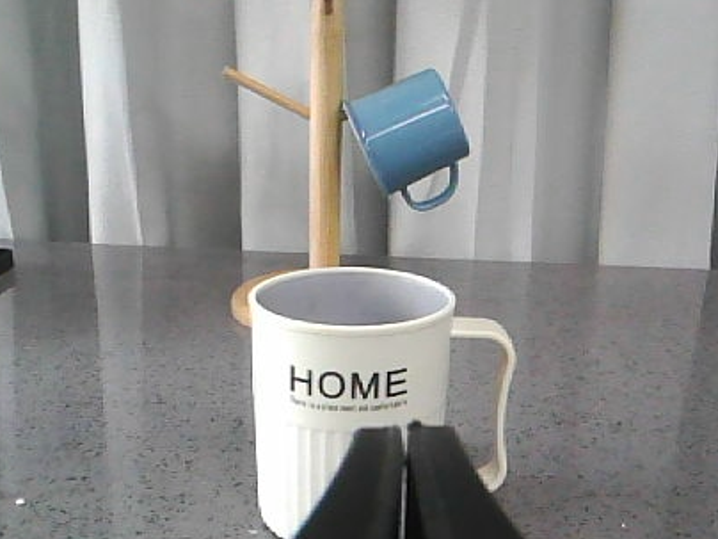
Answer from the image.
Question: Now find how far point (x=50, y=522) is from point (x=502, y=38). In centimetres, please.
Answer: Roughly 50.2cm.

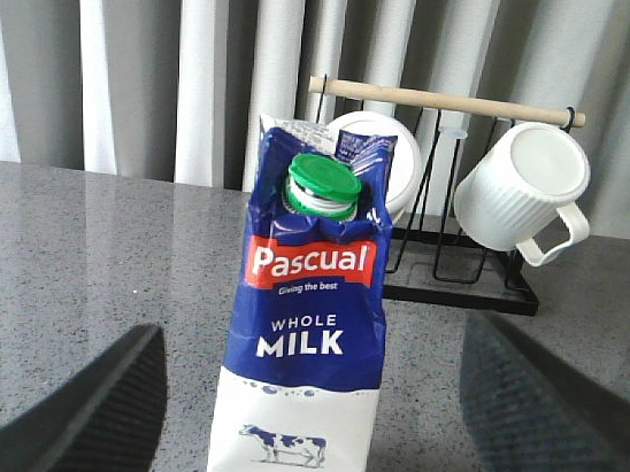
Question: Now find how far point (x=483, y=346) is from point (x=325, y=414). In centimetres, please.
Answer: Roughly 15.1cm.

